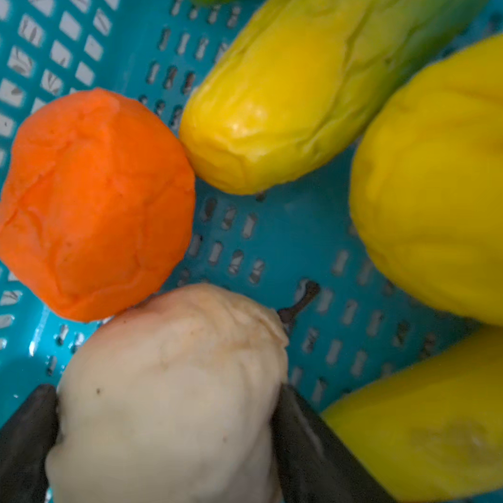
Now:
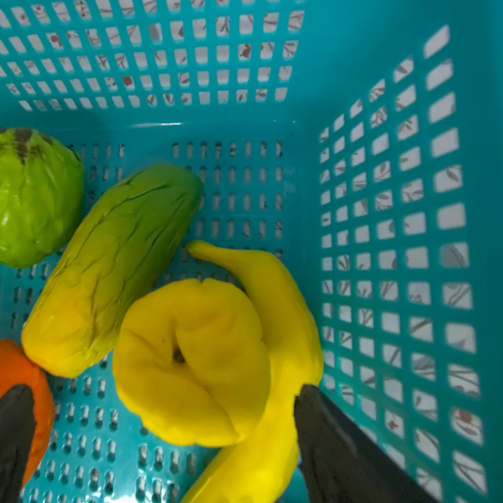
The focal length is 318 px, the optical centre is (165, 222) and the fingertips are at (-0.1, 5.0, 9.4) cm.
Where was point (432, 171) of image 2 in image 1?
out of view
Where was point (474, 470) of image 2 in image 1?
out of view
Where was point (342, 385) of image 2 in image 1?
out of view
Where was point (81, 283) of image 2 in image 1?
[336, 12]
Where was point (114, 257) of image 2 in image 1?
out of view
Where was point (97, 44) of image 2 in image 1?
out of view
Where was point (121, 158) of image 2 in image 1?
out of view
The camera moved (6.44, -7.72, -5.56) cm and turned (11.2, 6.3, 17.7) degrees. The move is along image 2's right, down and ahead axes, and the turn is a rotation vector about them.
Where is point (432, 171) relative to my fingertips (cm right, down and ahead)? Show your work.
Match in image 1: out of view, so can't triangulate
Depth by eye: about 10.0 cm
Right of the camera = (x - centre x) * depth / focal length = (432 - 165) * 10.0 / 318 = 8.4 cm
Down from the camera = (y - centre y) * depth / focal length = (171 - 222) * 10.0 / 318 = -1.6 cm
From the fingertips = (right, down, depth) - fingertips = (8.4, -1.6, 10.0) - (-0.1, 5.0, 9.4) = (8.5, -6.6, 0.6) cm
If I closed now, would that point be between the fingertips? no
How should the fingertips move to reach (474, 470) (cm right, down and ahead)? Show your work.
Match in image 1: out of view, so can't triangulate
Depth by eye: about 8.2 cm
Right of the camera: about 8.0 cm
Down from the camera: about 6.0 cm
From the fingertips = (right, down, depth) - fingertips = (8.0, 6.0, 8.2) - (-0.1, 5.0, 9.4) = (8.1, 1.0, -1.2) cm
If I closed now, would that point be between the fingertips? no
